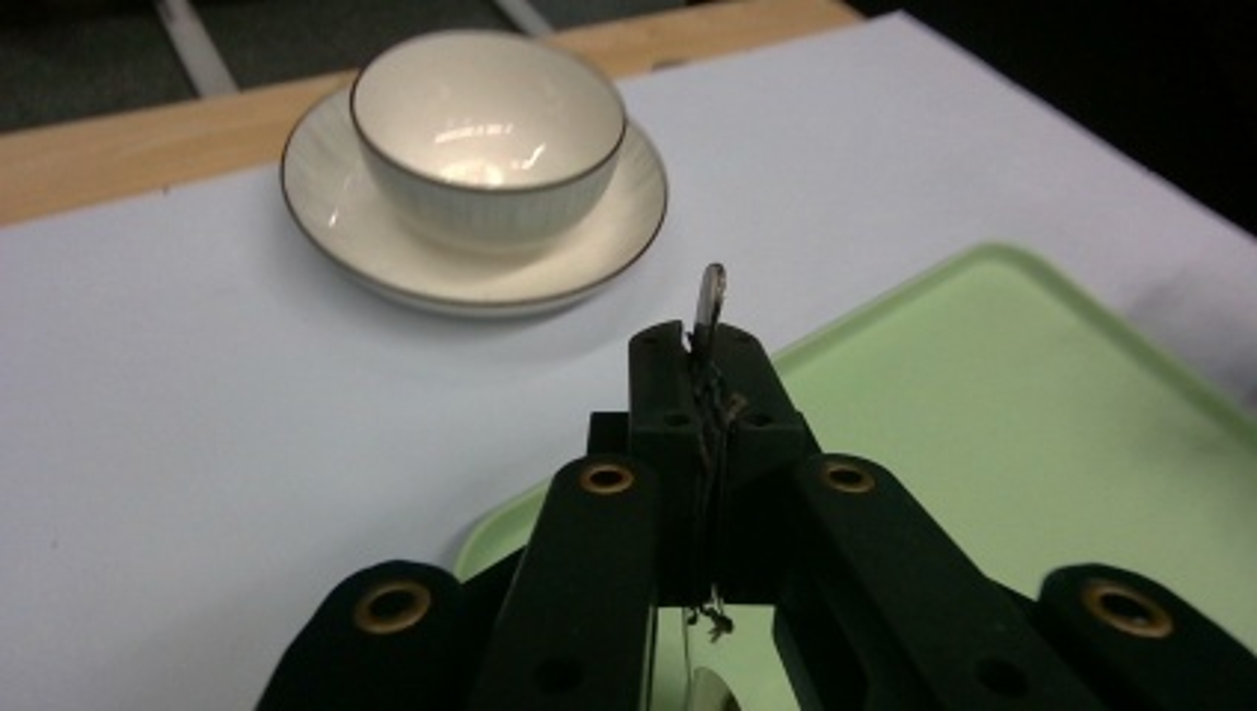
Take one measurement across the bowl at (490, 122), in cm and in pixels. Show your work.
Real size ≈ 11.0 cm
Opposite edges: (352, 102), (609, 175)
Size in pixels = √((609 − 352)² + (175 − 102)²) = 267 px
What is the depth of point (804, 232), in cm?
37.4
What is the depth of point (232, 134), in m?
0.365
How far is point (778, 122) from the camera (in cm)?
43.8
